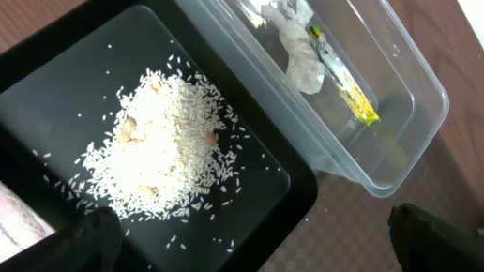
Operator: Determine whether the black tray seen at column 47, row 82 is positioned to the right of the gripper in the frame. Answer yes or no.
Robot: no
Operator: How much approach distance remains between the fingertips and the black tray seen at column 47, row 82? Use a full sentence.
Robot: Depth-wise, along the approach, the black tray seen at column 47, row 82 lies in front of the fingers by 17.1 centimetres.
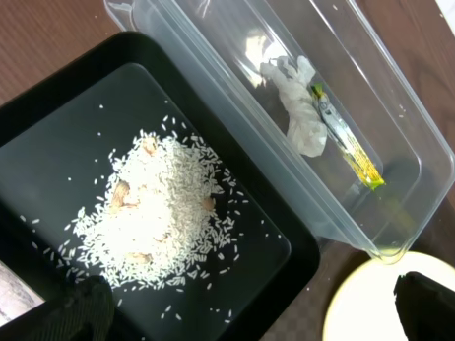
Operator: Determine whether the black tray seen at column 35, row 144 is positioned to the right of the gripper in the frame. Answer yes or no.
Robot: no
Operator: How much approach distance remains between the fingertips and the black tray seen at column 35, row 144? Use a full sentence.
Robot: Depth-wise, along the approach, the black tray seen at column 35, row 144 lies in front of the fingers by 17.1 centimetres.
